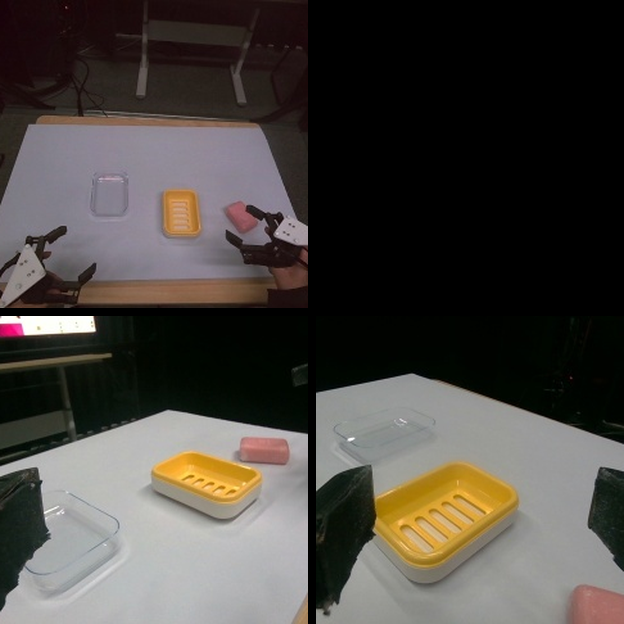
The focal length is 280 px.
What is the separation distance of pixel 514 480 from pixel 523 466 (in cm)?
3.8

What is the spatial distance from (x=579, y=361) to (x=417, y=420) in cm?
155.0

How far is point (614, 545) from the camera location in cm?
8.7

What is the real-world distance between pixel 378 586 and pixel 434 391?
0.502 metres

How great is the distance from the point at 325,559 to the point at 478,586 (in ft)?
0.612

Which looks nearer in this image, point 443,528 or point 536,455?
point 443,528

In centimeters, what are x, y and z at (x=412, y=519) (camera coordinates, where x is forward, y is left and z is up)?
(26.5, 5.5, -4.7)

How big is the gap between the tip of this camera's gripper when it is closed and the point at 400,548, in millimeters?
121

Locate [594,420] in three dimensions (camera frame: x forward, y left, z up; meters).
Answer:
(1.675, -0.732, 0.290)

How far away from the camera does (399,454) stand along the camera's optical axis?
1.282 feet

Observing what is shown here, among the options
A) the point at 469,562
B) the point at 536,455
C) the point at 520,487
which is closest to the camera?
the point at 469,562

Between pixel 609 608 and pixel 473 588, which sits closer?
pixel 609 608

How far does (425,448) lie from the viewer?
0.408 metres

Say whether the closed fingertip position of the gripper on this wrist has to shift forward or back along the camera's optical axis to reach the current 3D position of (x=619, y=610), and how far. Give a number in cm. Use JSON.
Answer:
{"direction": "forward", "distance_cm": 7.2}

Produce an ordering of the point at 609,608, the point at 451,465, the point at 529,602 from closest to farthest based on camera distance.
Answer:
1. the point at 609,608
2. the point at 529,602
3. the point at 451,465

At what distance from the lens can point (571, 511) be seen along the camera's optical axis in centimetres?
31.2

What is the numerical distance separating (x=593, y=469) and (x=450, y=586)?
268 mm

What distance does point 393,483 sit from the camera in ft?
1.085

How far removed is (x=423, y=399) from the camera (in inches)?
23.20

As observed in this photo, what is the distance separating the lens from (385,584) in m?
0.218

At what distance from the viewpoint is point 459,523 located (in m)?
0.268

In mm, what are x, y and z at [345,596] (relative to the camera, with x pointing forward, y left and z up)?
(207, 96, -97)

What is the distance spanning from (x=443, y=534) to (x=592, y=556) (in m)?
0.137

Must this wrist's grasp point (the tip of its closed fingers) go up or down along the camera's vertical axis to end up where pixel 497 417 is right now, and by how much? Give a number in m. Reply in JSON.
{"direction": "up", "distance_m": 0.103}

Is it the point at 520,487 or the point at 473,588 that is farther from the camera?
the point at 520,487

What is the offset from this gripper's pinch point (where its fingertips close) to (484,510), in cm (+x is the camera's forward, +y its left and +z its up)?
(17.4, -1.2, -3.5)

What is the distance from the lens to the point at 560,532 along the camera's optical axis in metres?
0.283
